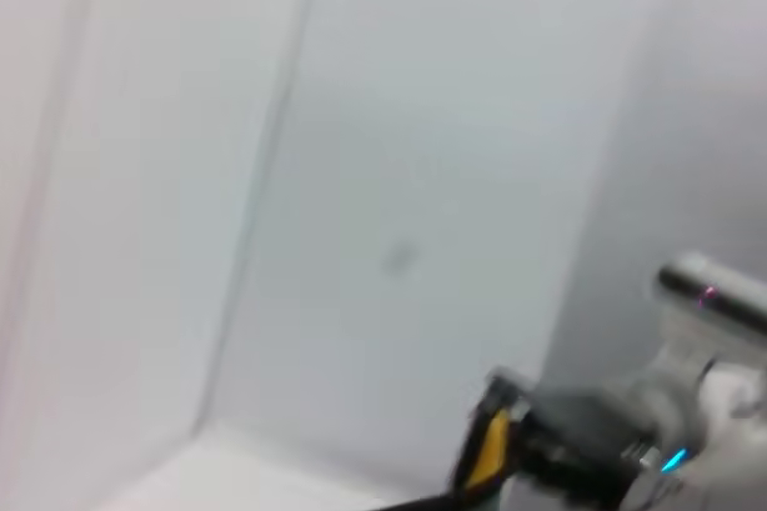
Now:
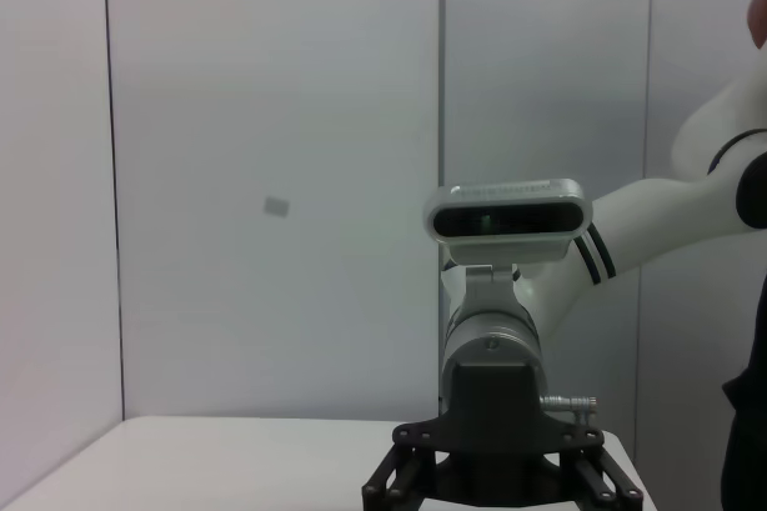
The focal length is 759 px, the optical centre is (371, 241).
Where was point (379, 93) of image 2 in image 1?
[545, 151]
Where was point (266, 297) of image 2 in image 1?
[375, 320]
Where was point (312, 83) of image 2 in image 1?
[481, 124]
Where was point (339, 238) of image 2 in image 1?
[462, 283]
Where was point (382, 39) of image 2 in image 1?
[565, 98]
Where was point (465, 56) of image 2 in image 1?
[646, 136]
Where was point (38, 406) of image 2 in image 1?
[142, 376]
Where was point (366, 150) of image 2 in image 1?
[515, 205]
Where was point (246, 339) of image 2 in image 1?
[345, 354]
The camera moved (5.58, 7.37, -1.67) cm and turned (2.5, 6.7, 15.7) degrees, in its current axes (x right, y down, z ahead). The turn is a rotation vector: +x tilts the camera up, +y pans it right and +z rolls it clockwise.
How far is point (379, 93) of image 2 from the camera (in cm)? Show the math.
Same point in image 1: (545, 151)
Lens distortion: small
Corrected for the turn = (545, 151) rotated by (-2.5, -6.7, -15.7) degrees = (429, 155)
Disparity in y = 155 − 93 = 62 px
Pixels from centre = 155 − 241 = -86 px
Depth = (focal length × move down − pixels from centre × move ahead) / disparity = (759 × 7.37 − (-86) × (-1.67)) / 62 = (5593.83 − 143.62) / 62 = 5450.21 / 62 = 87.9 cm
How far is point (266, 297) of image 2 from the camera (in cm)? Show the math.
Same point in image 1: (375, 320)
Lens distortion: small
Corrected for the turn = (375, 320) rotated by (-2.5, -6.7, -15.7) degrees = (313, 362)
Disparity in y = 362 − 297 = 65 px
Pixels from centre = 362 − 241 = 121 px
Depth = (focal length × move down − pixels from centre × move ahead) / disparity = (759 × 7.37 − 121 × (-1.67)) / 65 = (5593.83 − (-202.07)) / 65 = 5795.9 / 65 = 89.2 cm
